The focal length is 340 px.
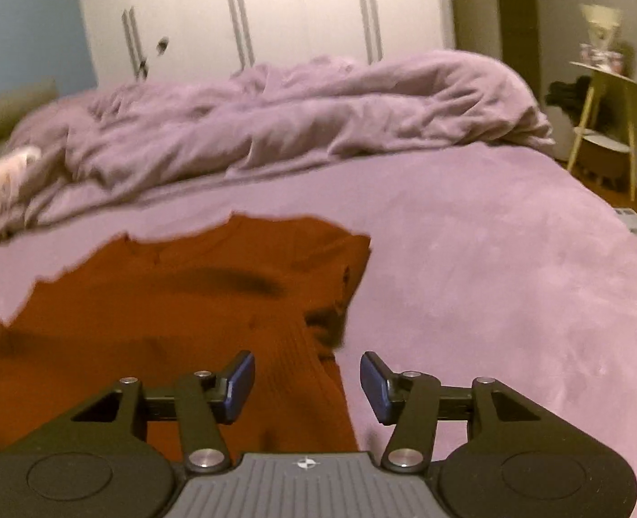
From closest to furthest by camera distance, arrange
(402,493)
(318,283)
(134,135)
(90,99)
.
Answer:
(402,493), (318,283), (134,135), (90,99)

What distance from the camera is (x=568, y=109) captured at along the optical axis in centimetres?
148.8

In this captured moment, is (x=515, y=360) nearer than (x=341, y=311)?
Yes

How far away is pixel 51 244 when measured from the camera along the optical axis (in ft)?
1.724

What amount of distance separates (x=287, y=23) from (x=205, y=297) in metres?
2.045

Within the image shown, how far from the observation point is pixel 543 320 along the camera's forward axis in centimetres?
21.9

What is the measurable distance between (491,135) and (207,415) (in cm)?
64.9

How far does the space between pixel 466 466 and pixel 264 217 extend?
37.4 centimetres

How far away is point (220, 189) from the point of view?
54.7 cm

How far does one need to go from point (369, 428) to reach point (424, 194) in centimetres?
31.7

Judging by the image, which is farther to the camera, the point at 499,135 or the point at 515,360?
the point at 499,135

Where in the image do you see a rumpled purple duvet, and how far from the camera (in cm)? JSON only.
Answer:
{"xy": [301, 117], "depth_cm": 55.9}

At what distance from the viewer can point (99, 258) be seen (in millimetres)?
391

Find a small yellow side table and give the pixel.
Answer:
(608, 123)

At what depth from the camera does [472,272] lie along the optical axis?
0.924ft

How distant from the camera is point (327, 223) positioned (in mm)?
360

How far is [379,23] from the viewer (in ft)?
5.392

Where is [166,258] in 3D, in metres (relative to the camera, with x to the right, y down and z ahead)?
(-0.178, -0.003, 0.369)

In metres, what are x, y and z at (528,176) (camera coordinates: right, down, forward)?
(0.320, -0.130, 0.432)
